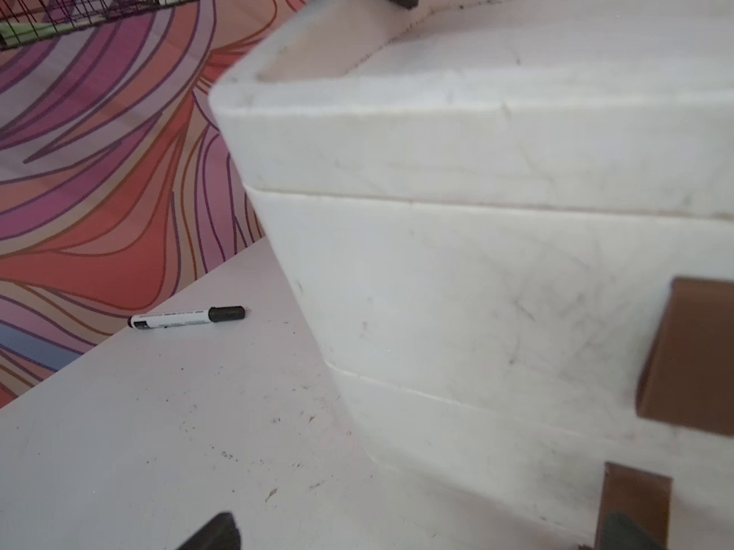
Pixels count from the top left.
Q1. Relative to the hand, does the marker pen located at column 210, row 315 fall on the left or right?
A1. left

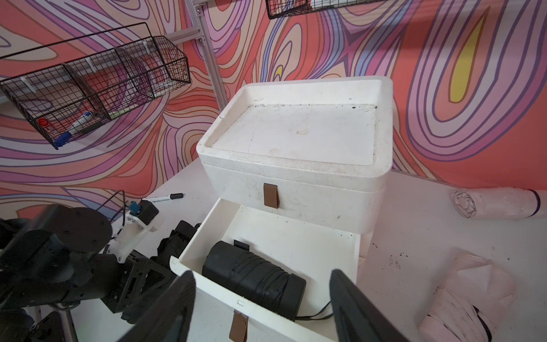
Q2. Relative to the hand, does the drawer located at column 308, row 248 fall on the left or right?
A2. right

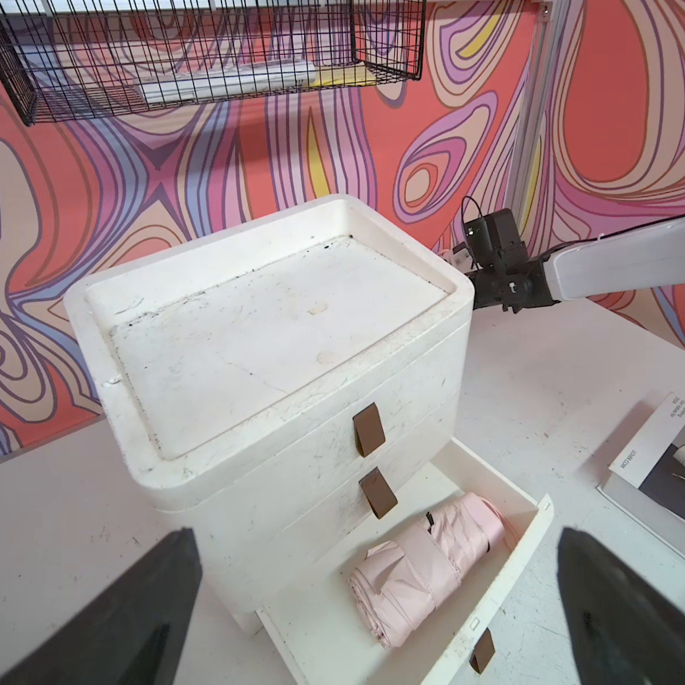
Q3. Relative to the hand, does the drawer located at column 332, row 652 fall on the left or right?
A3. left

